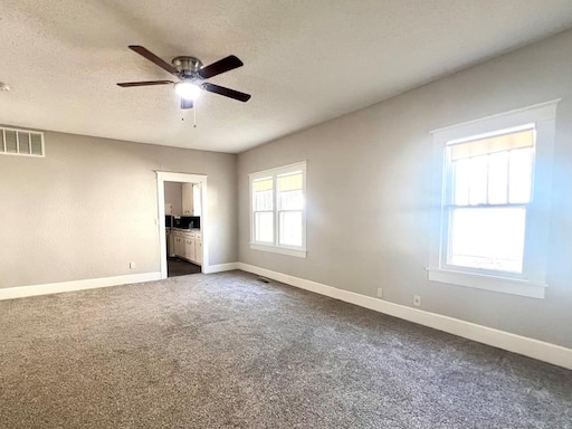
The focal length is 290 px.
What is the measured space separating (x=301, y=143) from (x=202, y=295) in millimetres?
3035

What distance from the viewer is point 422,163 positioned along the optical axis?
3527 millimetres

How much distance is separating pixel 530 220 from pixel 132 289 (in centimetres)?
536

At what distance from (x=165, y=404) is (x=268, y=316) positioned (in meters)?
1.86

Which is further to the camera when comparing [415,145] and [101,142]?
[101,142]

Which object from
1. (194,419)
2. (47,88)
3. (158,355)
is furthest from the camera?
(47,88)

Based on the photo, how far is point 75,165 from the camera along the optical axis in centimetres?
476

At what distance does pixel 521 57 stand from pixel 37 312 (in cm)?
606

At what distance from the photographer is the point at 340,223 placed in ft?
14.6

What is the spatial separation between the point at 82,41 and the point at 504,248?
4.22 meters

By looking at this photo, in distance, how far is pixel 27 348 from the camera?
2538 mm

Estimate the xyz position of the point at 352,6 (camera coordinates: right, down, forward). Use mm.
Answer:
(441, -1429, 2179)

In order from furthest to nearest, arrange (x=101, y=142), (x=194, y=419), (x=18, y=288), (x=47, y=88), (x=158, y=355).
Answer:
1. (x=101, y=142)
2. (x=18, y=288)
3. (x=47, y=88)
4. (x=158, y=355)
5. (x=194, y=419)

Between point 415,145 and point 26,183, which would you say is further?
point 26,183

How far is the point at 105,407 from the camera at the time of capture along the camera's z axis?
177 cm

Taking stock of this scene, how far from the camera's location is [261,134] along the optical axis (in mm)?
5277

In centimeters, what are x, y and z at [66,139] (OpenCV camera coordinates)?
(-374, -126, 470)

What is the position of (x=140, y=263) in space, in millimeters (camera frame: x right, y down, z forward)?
(-2891, 974, 5413)

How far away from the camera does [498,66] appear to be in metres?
3.01

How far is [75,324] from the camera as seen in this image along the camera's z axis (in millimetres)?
3147

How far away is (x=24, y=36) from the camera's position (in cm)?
224

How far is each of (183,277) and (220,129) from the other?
303cm
